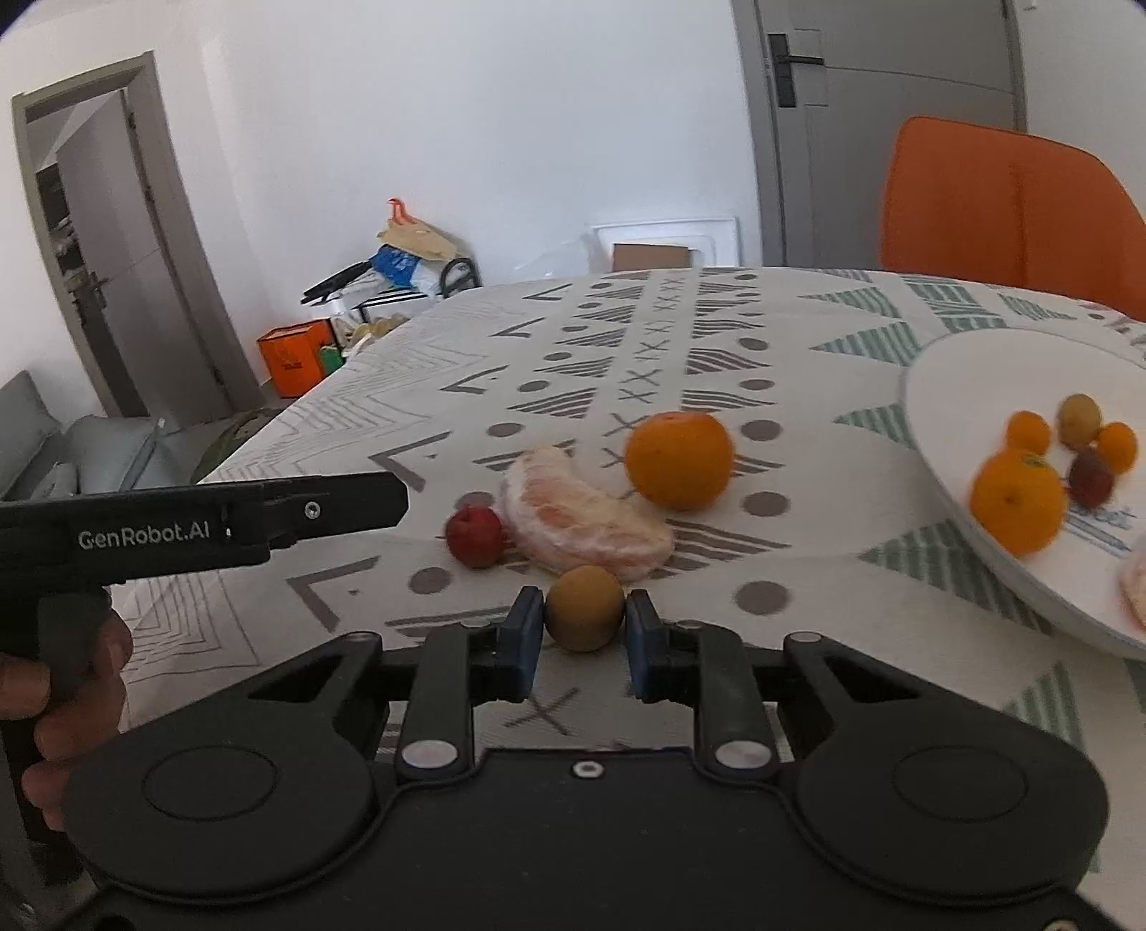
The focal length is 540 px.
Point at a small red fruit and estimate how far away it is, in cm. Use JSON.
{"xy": [475, 538], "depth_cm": 19.4}
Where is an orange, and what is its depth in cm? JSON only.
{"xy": [678, 457], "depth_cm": 19.1}
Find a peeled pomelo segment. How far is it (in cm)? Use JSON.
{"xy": [566, 525], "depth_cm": 18.5}
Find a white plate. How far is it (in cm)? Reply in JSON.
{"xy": [973, 379], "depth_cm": 19.7}
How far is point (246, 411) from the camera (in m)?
2.37
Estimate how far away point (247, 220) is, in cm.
187.4
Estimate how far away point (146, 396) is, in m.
2.34
